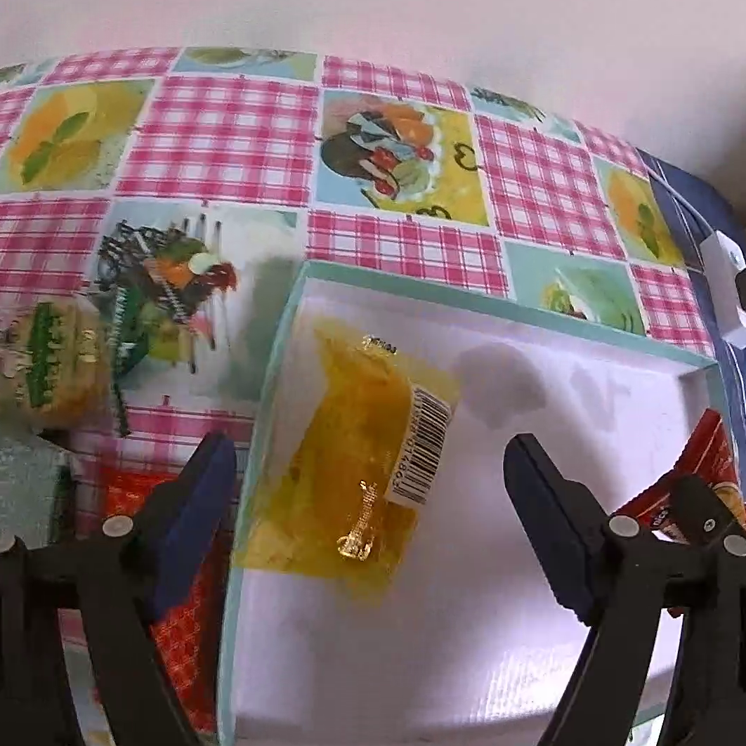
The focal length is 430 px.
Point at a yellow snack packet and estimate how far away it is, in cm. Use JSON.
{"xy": [347, 501], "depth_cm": 14.1}
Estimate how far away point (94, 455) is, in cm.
16.6
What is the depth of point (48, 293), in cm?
19.2
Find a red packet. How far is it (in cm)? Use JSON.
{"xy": [187, 638], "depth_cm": 13.2}
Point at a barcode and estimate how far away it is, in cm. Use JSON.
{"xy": [425, 435], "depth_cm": 15.6}
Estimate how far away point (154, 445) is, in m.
0.175
